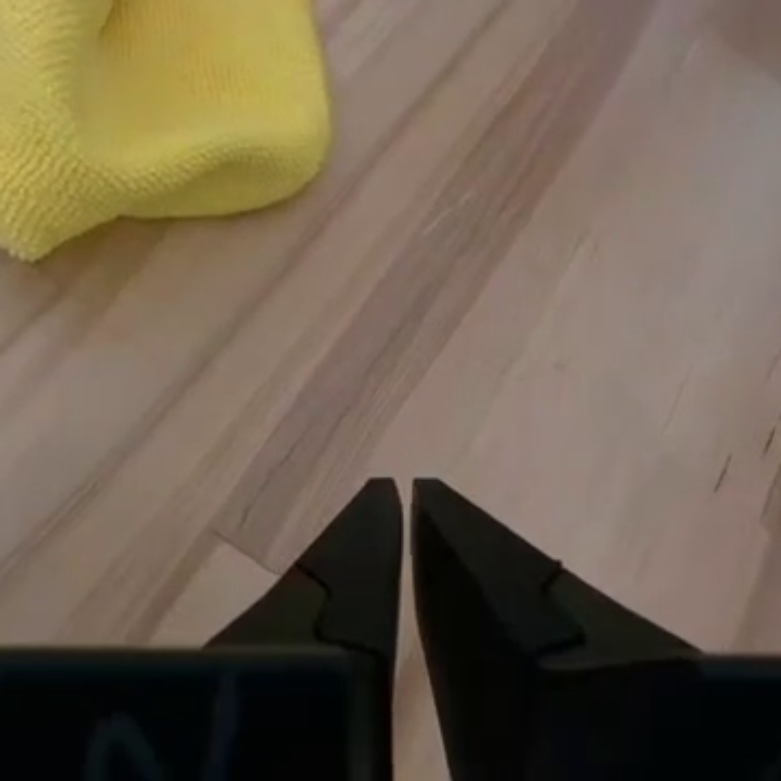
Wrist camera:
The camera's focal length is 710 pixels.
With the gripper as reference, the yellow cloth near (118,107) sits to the left.
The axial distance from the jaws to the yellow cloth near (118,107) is 8.3 cm.
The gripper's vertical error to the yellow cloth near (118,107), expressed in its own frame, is 6.4 cm up.
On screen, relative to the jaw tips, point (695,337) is higher.
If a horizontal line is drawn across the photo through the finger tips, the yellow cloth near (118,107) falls above it.
